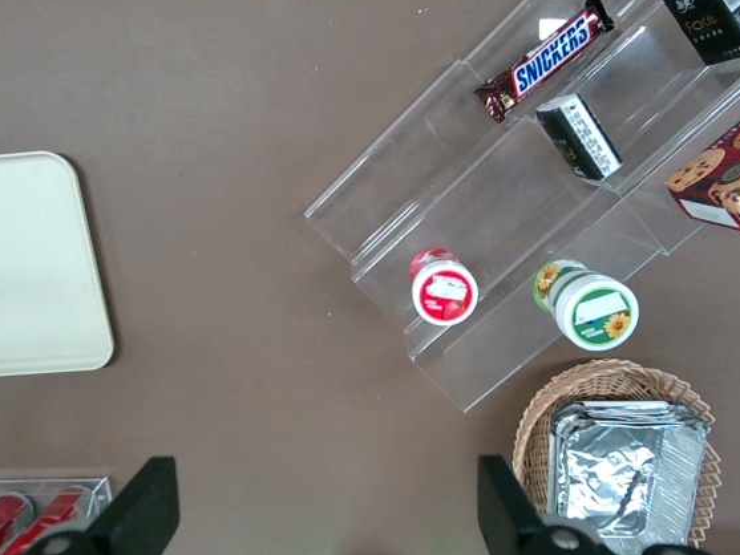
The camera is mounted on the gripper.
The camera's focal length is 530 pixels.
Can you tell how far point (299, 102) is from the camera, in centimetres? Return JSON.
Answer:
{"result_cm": 54.9}
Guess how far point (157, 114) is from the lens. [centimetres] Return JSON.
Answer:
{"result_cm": 55.5}
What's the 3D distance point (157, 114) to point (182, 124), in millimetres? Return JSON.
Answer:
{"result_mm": 28}
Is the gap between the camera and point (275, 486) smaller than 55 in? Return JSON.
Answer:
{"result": true}
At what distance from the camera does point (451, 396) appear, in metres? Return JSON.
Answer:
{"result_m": 0.579}
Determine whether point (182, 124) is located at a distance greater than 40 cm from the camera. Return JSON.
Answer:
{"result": true}
